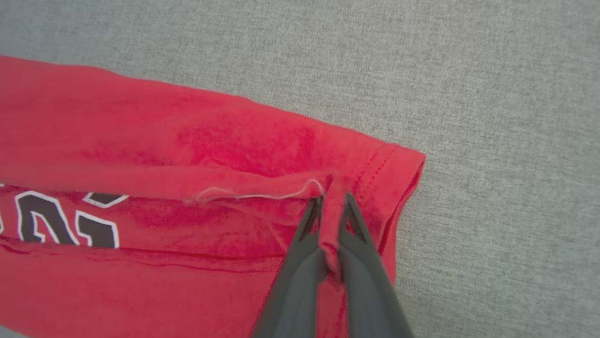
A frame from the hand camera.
The picture puts point (410,159) at a depth of 12 centimeters.
The picture puts point (46,235) at a depth of 17 centimeters.
The picture puts point (580,22) at a depth of 12 centimeters.
The picture puts point (515,171) at a depth of 12 centimeters.
The picture puts point (131,96) at a depth of 16 centimeters.
